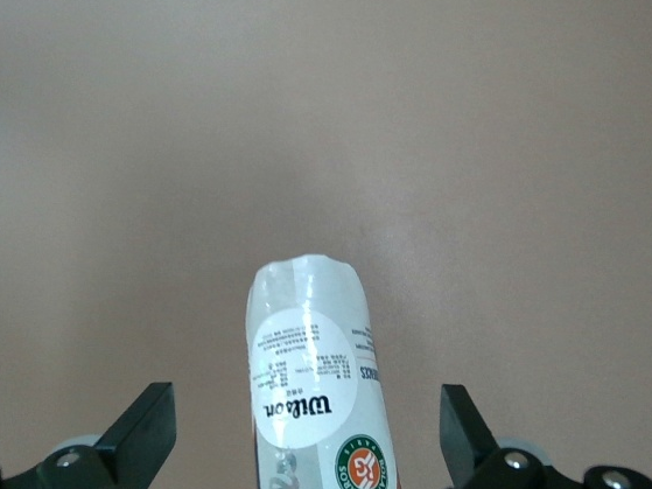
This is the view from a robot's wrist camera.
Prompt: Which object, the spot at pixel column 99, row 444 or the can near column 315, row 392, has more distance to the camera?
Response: The can near column 315, row 392

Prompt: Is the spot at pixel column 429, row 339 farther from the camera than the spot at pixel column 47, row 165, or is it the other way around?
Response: The spot at pixel column 47, row 165

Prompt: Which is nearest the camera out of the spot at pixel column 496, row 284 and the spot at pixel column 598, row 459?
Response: The spot at pixel column 598, row 459

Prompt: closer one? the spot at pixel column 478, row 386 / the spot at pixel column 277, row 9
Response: The spot at pixel column 478, row 386

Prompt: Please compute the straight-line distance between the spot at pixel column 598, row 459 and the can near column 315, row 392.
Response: 16.8 cm

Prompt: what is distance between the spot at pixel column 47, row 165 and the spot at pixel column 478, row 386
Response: 43.4 cm

